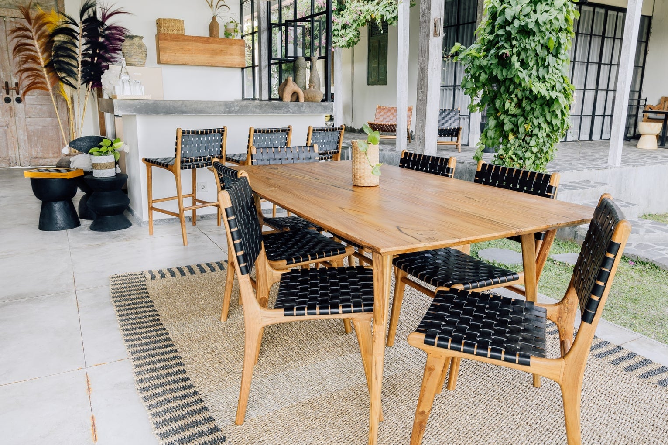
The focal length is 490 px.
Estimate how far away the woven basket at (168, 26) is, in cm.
648.4
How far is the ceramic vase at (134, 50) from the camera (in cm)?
560.5
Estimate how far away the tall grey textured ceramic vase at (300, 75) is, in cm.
481.2
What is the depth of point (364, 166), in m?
2.27
